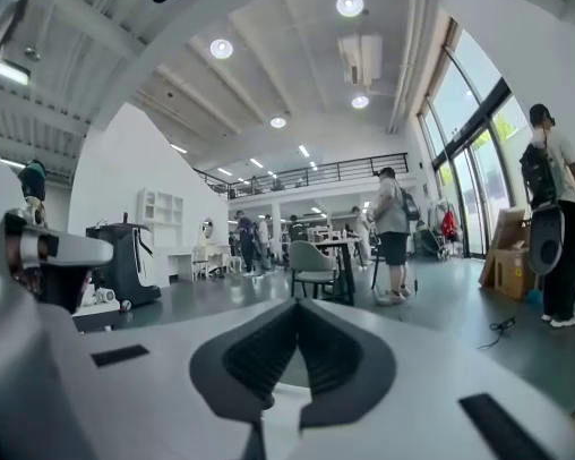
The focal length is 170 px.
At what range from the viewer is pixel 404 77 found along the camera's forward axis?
115.38 inches

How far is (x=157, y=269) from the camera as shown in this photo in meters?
2.79

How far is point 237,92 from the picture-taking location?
4911 mm

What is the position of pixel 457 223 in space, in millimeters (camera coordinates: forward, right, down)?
(2852, 3887, -54)

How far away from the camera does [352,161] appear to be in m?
5.77

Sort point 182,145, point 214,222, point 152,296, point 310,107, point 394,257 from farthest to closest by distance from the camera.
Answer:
1. point 182,145
2. point 310,107
3. point 214,222
4. point 152,296
5. point 394,257

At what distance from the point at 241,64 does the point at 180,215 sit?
4996mm

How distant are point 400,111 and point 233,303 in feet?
22.84

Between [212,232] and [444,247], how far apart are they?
6.10 m

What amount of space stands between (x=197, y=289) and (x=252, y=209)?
187.84 inches

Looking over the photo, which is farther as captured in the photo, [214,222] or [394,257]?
[214,222]

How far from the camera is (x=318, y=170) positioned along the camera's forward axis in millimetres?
6473

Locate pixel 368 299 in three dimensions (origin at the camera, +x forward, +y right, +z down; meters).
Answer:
(1.938, 0.992, 0.888)

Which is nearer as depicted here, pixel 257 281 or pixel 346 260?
pixel 346 260

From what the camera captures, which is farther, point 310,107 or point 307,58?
point 310,107

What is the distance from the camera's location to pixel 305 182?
22.380ft

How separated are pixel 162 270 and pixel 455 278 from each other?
503.0cm

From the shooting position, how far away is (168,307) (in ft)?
6.39

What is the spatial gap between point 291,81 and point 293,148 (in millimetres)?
2808

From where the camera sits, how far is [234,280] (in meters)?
3.74

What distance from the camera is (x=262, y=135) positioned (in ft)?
22.95

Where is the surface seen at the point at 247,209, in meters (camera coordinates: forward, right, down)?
(7.338, -1.758, -0.897)

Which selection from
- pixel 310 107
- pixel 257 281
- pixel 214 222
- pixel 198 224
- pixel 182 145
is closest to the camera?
pixel 257 281
